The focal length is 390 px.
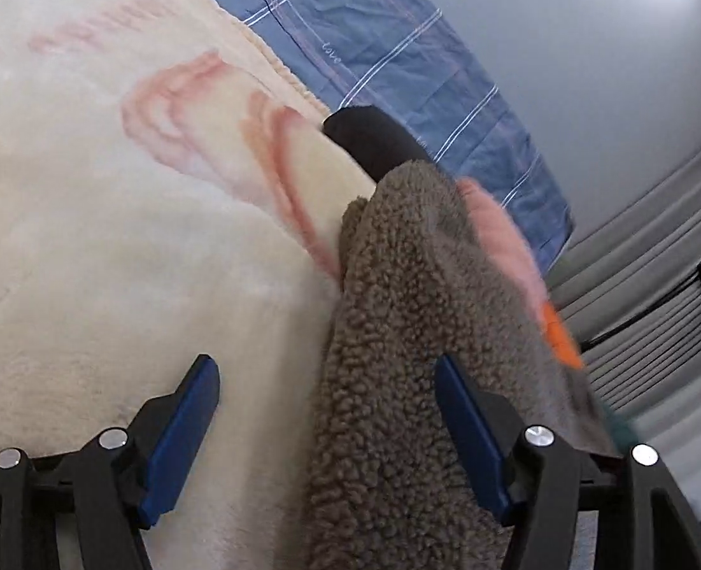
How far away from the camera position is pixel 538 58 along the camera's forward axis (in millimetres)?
1137

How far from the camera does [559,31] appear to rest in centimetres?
107.3

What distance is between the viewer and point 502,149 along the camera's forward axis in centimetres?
118.6

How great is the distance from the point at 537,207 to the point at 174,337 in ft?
4.698

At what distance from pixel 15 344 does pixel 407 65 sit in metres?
1.130

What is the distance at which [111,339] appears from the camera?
0.097m

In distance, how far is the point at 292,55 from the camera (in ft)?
2.603

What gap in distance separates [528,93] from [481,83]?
271 mm

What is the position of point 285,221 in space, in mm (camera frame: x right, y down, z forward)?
(-36, -36, 218)

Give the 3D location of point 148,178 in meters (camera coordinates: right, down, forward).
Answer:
(-0.083, -0.043, 0.144)

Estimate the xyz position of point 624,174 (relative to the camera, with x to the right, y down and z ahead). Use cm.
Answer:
(126.6, -47.8, 144.0)

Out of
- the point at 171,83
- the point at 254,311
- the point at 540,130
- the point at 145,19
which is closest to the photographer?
the point at 254,311

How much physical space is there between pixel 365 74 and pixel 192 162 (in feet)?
2.996

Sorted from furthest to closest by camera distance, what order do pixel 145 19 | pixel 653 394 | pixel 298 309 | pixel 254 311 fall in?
pixel 653 394
pixel 145 19
pixel 298 309
pixel 254 311

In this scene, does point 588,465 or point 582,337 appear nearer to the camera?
point 588,465

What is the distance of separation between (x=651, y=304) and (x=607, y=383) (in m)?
0.378

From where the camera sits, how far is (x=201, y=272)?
0.142 meters

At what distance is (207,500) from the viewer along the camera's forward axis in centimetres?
9.3

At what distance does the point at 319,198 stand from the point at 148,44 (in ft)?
0.566

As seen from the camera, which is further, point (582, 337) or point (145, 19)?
point (582, 337)

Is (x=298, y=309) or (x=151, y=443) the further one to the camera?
(x=298, y=309)

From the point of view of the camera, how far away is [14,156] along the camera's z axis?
9.4 cm

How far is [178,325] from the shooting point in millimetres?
120
